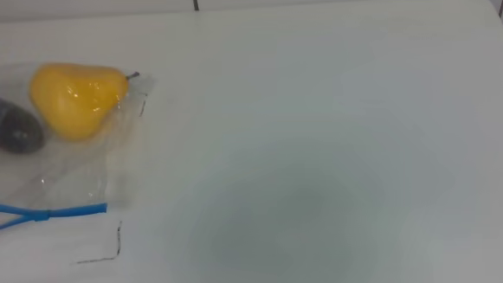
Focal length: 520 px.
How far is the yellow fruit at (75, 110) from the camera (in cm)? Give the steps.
Actual size ≈ 7.5 cm
Endpoints: (73, 140), (80, 64)
Size in the image = √((80 - 73)² + (140 - 64)²) = 76 px
Distance = focal length · actual size / size in the image = 520 · 7.5 / 76 = 51.3 cm
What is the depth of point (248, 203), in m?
0.48
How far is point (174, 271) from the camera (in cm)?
44.2
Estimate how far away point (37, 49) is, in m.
0.69
